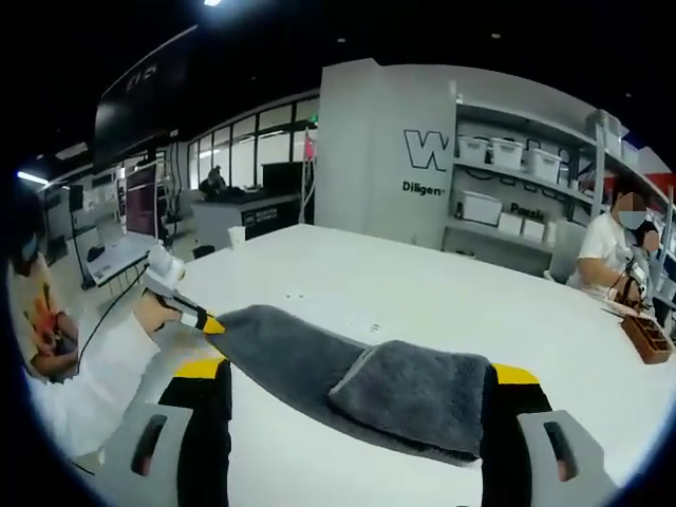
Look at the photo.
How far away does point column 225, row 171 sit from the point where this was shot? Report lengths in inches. Depth: 174.4 in.
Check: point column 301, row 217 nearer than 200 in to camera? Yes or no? yes
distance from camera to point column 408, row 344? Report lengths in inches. Roughly 14.4 in from the viewpoint.
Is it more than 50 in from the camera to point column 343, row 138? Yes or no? yes
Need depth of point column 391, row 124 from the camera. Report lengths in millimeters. It's about 2239 mm away.
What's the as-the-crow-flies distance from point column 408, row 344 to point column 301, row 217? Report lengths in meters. They're about 2.694 m apart.
